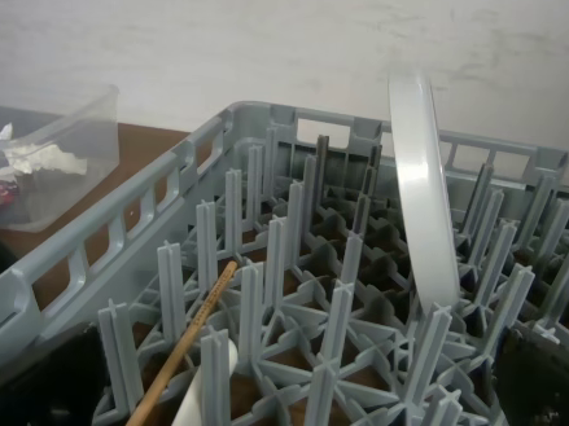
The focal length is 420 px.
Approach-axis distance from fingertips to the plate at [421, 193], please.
5.2 inches.

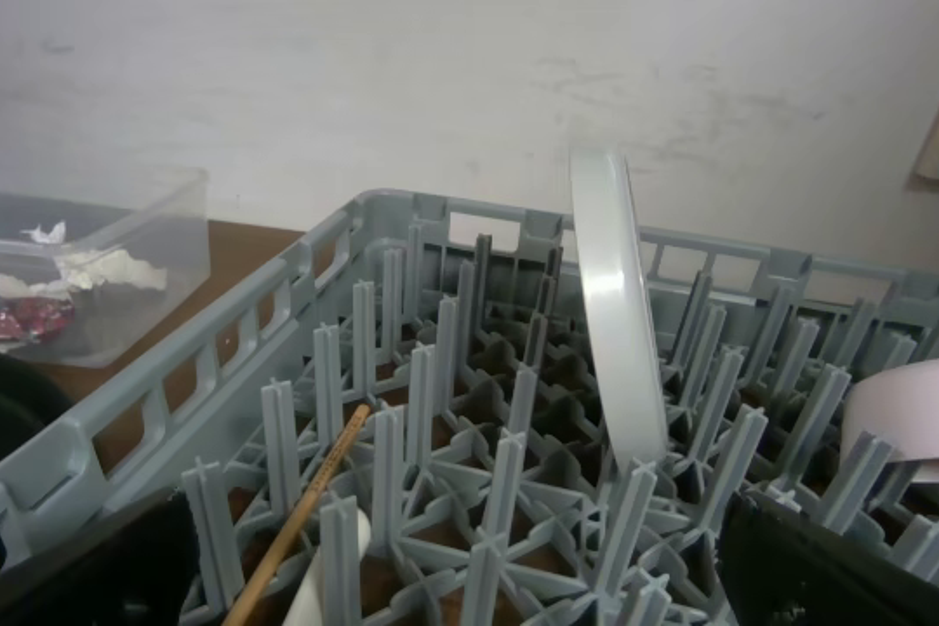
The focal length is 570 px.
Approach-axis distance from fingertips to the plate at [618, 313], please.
5.2 inches.

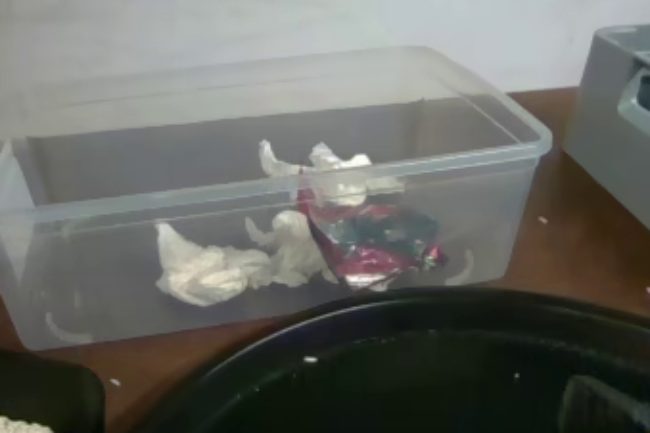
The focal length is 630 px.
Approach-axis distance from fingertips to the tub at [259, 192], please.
8.1 inches.

